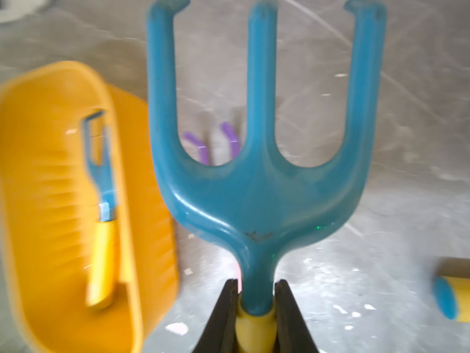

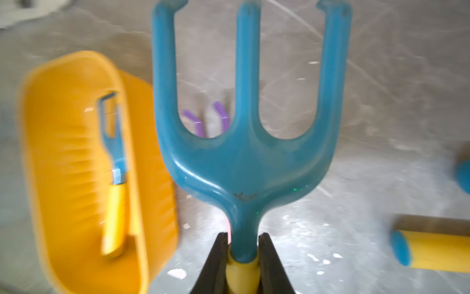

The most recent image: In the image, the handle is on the left.
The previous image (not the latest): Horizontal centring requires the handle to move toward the right.
